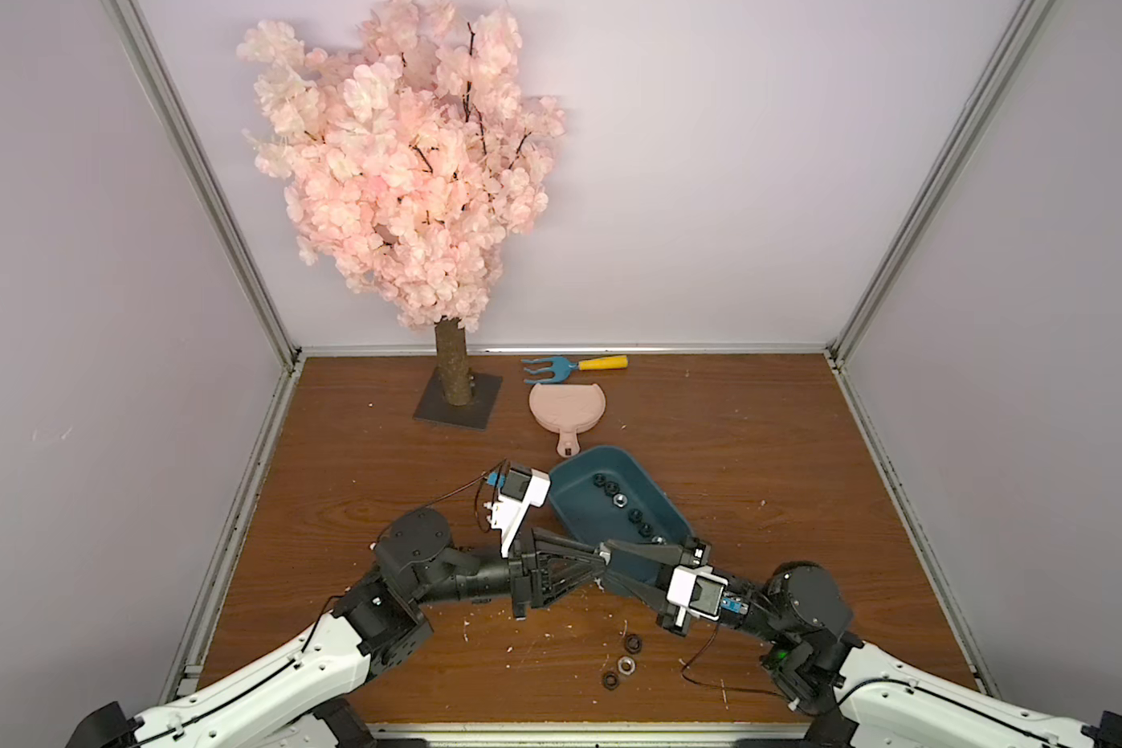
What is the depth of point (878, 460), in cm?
110.2
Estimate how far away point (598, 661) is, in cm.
83.8
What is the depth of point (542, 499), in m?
0.60
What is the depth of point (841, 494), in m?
1.01
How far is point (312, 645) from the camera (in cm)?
52.9
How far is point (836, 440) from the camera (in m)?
1.09
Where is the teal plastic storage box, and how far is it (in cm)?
(599, 488), 101.5 cm
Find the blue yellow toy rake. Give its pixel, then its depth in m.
(558, 370), 1.184 m
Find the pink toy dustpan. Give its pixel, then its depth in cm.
(567, 410), 113.3 cm
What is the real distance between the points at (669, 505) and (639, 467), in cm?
8.2
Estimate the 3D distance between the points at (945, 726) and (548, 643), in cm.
49.3
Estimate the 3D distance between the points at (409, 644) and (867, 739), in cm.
50.1
